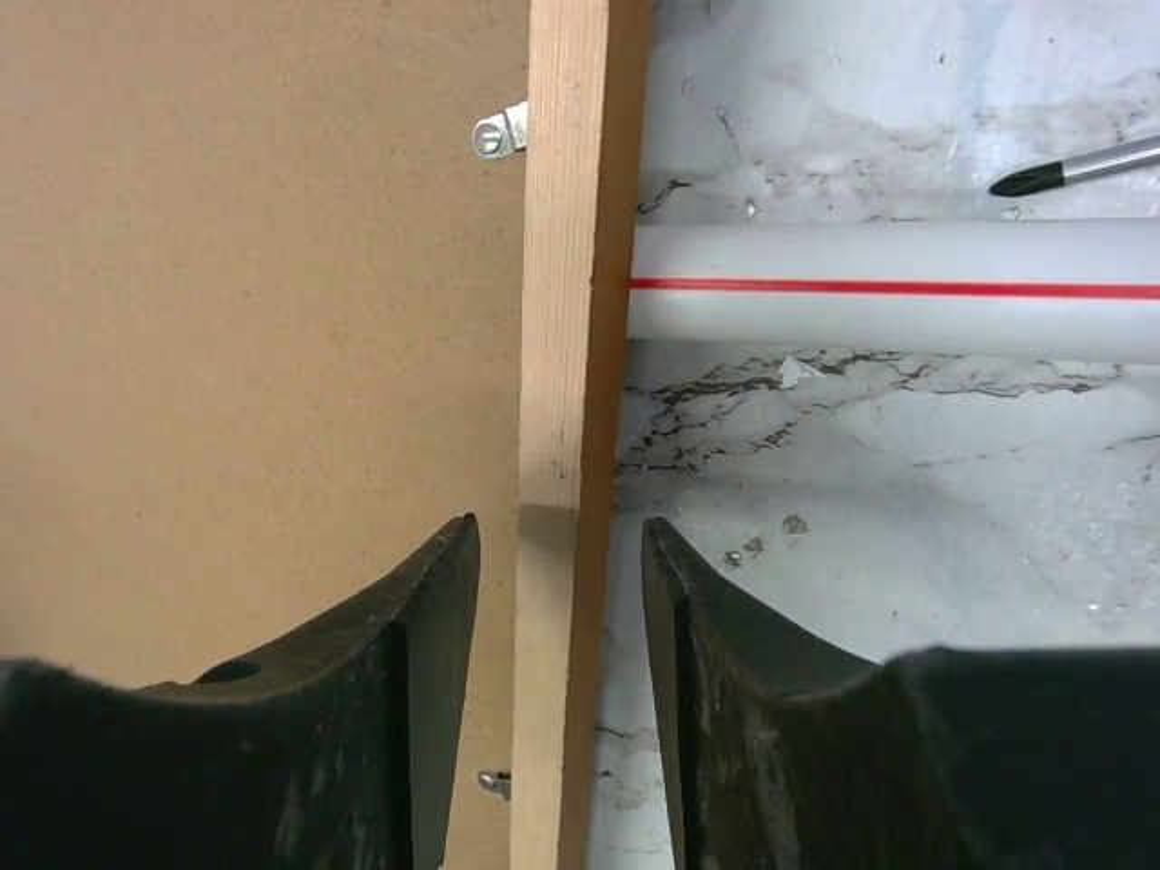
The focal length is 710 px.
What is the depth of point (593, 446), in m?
0.150
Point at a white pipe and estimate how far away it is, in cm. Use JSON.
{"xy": [1012, 289], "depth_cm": 12.1}
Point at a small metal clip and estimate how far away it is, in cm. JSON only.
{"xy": [501, 135], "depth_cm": 15.9}
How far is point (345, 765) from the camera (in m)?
0.068
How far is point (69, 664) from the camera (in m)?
0.285
